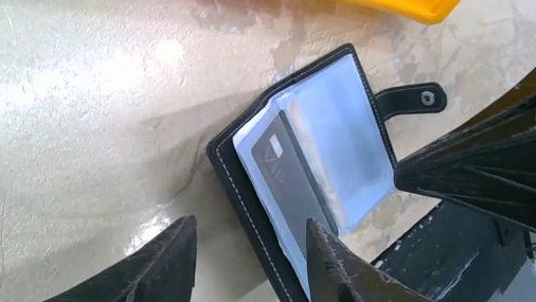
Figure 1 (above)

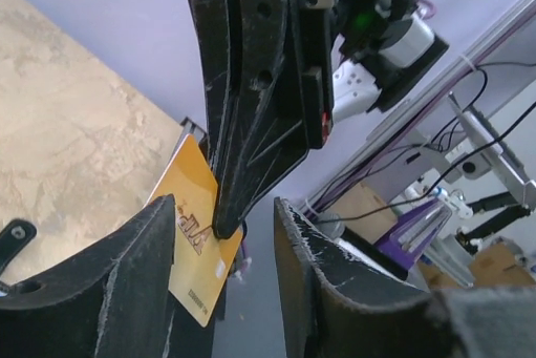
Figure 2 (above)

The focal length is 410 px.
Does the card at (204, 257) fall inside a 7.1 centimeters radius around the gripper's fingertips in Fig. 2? yes
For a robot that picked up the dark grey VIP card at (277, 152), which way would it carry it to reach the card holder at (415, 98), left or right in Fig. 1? right
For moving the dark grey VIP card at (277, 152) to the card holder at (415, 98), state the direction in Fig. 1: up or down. up
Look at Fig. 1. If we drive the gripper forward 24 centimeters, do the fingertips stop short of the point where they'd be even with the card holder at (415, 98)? no
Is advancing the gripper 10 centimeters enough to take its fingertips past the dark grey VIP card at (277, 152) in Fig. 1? yes
